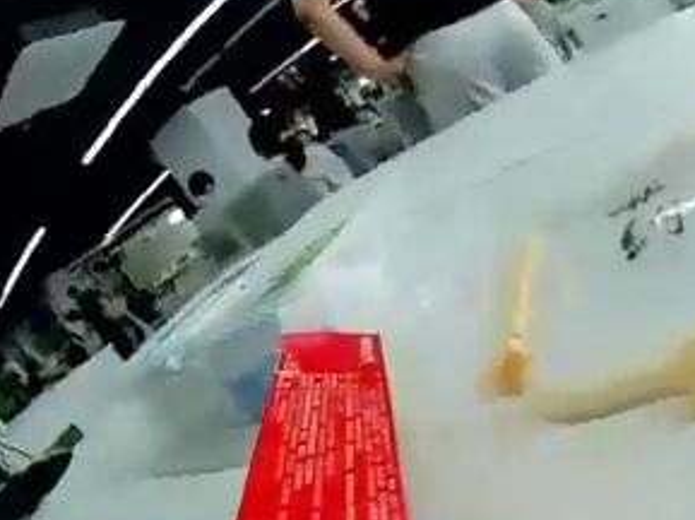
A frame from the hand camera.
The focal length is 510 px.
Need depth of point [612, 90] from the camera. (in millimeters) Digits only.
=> 511
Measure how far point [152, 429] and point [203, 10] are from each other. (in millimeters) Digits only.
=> 4464
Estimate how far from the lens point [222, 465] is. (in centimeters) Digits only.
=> 29
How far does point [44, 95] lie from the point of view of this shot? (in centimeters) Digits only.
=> 325
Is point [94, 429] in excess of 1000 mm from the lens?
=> no
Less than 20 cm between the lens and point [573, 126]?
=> no
